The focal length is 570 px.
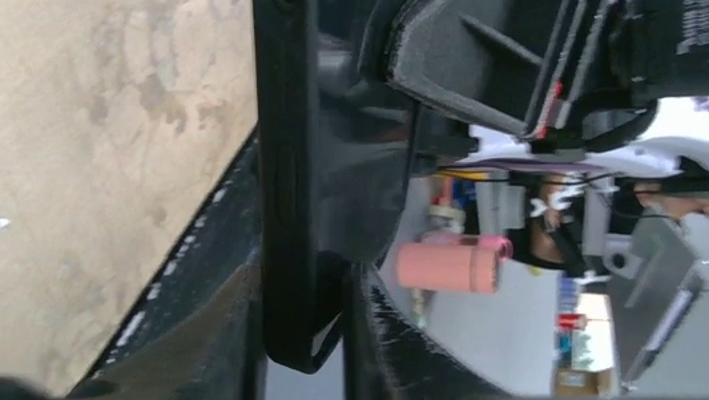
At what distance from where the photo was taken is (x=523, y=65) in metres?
0.182

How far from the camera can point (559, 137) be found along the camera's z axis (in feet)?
1.028

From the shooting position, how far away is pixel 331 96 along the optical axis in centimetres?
10.8

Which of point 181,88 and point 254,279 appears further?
point 181,88

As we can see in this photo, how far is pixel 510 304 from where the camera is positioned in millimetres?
2978

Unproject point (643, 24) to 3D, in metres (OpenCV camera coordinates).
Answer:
(0.123, -0.075, 0.243)

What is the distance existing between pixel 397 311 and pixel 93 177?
0.816 ft

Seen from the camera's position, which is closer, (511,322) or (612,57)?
(612,57)

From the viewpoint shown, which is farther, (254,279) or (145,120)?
(145,120)

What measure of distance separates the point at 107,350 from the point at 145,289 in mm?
43

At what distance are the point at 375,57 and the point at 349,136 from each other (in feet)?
0.065

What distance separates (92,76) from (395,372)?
0.279m

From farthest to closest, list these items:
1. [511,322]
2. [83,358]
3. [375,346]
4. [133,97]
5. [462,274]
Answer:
[511,322] → [462,274] → [133,97] → [83,358] → [375,346]

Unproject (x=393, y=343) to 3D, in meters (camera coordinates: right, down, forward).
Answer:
(0.006, 0.022, 0.091)

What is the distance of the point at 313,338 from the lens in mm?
120

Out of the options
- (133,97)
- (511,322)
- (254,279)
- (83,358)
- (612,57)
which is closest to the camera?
(254,279)

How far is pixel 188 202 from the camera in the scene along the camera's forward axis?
1.252 feet

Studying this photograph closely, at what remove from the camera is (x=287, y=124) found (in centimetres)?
10.0

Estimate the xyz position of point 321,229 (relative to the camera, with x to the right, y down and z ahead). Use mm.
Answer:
(-7, 6, 113)

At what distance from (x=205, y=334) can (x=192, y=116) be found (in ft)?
1.016

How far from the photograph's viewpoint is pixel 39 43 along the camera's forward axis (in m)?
0.267

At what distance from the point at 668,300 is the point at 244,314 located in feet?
2.338

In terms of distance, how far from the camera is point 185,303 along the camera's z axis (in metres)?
0.378
